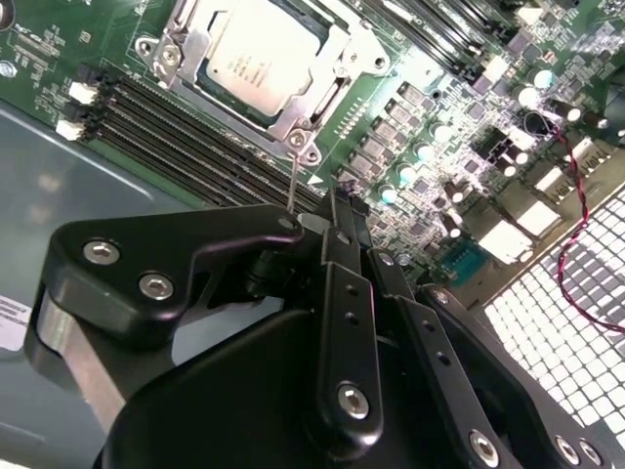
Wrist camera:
[request] How far away does the cpu cover at x=187, y=40 sit from the point where this was shot?
[reply] Measured from the camera, the cpu cover at x=187, y=40 is 6.7 in away.
[request] If you measured straight from the spot at x=90, y=314 to the cpu cover at x=187, y=40 with a ruler, what would you get?
[reply] The spot at x=90, y=314 and the cpu cover at x=187, y=40 sit about 5.6 in from each other.
[request] Next, the distance between the spot at x=281, y=172 and the spot at x=496, y=133.
[reply] The actual distance between the spot at x=281, y=172 and the spot at x=496, y=133 is close to 4.4 in.
[request] What distance separates the spot at x=496, y=133 from the camera?
[reply] The camera is separated from the spot at x=496, y=133 by 7.7 in.
[request] Estimate depth: the spot at x=90, y=314.
[reply] The range from the camera to the spot at x=90, y=314 is 2.7 in.
[request] Tell me the distance between the spot at x=580, y=426 and the spot at x=232, y=357.
[reply] Going straight from the spot at x=580, y=426 to the spot at x=232, y=357 covers 3.2 in.
[request] Quick one: how much further out is the spot at x=394, y=200 than the spot at x=580, y=426?
[reply] The range offset of the spot at x=394, y=200 beyond the spot at x=580, y=426 is 4.7 in.
